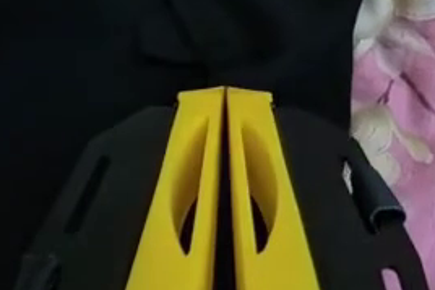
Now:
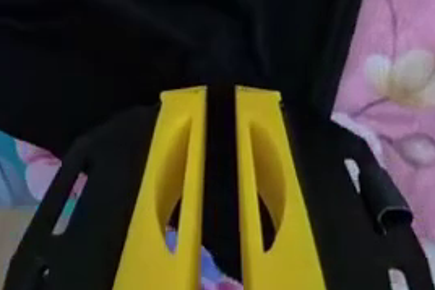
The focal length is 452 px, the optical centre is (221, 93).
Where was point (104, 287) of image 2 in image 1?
on the gripper
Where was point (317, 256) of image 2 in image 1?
on the gripper
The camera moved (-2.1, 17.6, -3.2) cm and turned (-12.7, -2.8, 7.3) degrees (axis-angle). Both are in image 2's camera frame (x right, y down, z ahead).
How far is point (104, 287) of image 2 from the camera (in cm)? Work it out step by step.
Same point in image 1: it moves with the camera, so can't triangulate
Depth ≈ 6.8 cm
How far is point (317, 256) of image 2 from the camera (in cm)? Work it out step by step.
Same point in image 1: it moves with the camera, so can't triangulate
Depth ≈ 7.4 cm
